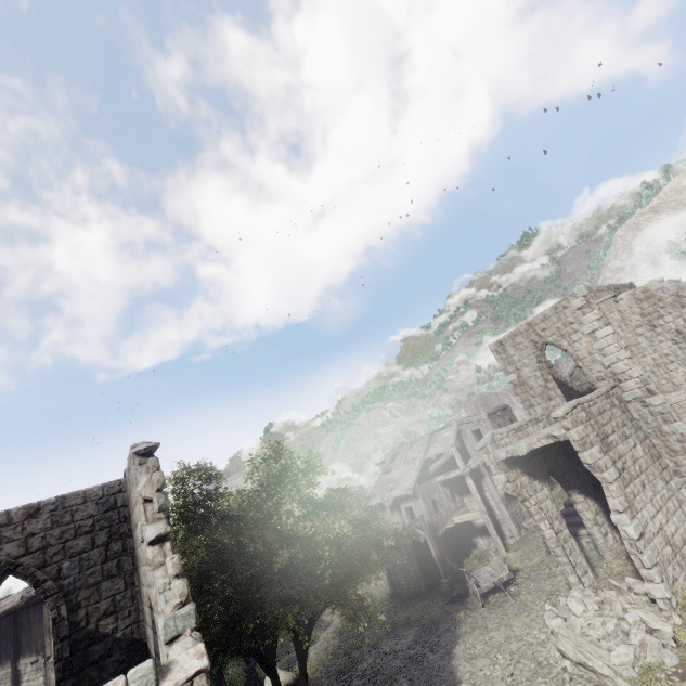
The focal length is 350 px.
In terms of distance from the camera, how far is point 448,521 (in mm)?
23597

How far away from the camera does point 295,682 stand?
18.1 metres

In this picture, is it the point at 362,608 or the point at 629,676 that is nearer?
the point at 629,676

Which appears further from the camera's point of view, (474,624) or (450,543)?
(450,543)

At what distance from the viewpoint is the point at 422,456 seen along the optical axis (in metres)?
25.2

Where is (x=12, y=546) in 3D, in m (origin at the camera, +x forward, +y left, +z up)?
(8.61, 8.22, -5.09)

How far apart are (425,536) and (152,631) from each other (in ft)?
58.2

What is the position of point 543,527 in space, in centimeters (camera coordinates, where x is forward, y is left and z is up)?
(1440, -832, -768)

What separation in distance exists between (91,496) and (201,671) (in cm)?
688

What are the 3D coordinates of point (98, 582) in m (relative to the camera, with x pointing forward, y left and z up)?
(9.04, 6.39, -6.27)

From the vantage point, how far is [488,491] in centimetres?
2462

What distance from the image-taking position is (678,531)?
12.8 m

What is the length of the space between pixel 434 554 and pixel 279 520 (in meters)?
13.1

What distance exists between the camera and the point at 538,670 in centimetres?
1145

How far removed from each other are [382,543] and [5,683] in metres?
20.1

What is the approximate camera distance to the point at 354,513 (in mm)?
14692

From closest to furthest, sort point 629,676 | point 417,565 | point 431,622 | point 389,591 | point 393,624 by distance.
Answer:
point 629,676, point 431,622, point 393,624, point 417,565, point 389,591

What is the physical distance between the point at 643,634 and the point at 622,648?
721 millimetres

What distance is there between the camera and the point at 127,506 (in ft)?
33.1

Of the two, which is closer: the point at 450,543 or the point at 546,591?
the point at 546,591

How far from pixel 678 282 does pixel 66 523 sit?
22862 mm

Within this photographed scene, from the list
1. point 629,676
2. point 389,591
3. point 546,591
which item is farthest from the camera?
point 389,591

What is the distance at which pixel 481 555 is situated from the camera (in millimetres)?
23676
